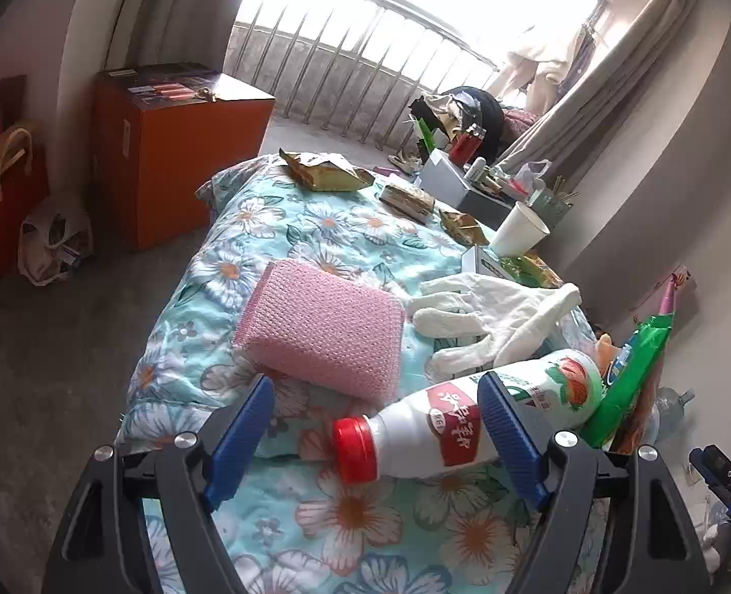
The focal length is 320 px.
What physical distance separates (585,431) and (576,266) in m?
1.40

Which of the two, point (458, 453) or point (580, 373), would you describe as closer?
point (458, 453)

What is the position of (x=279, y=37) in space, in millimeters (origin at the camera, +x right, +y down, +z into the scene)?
(-579, -1675, 1459)

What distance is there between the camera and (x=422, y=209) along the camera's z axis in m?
0.41

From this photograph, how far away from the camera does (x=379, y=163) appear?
1.96 metres

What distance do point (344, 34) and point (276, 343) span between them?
7.192 feet

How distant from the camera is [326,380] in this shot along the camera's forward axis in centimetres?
18.5

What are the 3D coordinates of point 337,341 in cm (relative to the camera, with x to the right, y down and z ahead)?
(-1.7, 2.7, 19.1)

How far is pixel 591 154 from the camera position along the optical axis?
1.14 m

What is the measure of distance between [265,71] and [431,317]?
85.70 inches

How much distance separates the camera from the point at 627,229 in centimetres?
110.5

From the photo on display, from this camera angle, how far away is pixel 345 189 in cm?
37.9

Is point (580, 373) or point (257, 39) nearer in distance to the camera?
point (580, 373)

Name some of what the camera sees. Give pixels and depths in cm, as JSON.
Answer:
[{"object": "white drink bottle", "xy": [426, 431], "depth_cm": 15.6}, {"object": "paper cup", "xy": [518, 229], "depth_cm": 43.3}, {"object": "orange cabinet", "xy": [181, 150], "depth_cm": 64.0}, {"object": "pink bubble-wrap pack", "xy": [324, 329], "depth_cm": 19.2}, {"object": "flowered quilt", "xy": [324, 533], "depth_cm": 14.0}]

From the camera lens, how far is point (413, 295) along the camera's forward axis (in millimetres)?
295

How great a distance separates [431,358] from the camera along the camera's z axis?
0.25m

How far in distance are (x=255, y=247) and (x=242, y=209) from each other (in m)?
0.06

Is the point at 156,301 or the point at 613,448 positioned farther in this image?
the point at 156,301
